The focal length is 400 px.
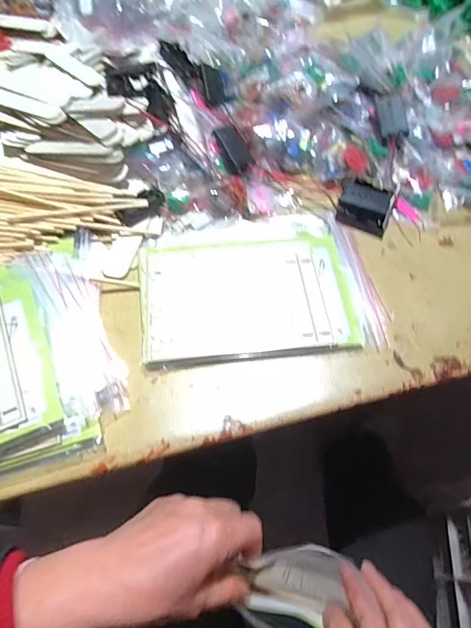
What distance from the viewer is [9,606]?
23.2 cm

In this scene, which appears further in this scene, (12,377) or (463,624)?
(463,624)

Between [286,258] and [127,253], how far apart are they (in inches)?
7.07

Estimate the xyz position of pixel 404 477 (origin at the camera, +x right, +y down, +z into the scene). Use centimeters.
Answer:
(40.0, 38.8, 95.1)

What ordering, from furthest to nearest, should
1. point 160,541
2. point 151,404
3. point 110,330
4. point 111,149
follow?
point 111,149, point 110,330, point 151,404, point 160,541

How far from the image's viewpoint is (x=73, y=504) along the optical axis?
958 millimetres

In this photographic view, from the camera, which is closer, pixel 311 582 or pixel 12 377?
pixel 12 377

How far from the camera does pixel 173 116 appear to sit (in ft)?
1.611

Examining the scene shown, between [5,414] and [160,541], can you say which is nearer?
[160,541]

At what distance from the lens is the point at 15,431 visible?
1.046 ft

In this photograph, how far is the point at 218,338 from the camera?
1.288ft

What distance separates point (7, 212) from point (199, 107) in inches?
10.45

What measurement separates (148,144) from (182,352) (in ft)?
0.899

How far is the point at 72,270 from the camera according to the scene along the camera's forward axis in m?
0.405

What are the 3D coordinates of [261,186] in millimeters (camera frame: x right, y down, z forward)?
(31, -155, 486)

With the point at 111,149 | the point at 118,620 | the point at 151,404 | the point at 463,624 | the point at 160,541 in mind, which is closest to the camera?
the point at 118,620

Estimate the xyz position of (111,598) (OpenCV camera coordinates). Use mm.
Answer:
(-76, 175, 248)

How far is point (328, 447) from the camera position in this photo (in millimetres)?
988

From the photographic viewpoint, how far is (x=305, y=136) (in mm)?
506

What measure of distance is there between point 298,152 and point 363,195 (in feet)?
0.335

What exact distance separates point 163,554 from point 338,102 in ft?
1.741

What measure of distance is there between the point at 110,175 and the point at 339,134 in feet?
0.959

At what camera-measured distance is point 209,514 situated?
11.57 inches
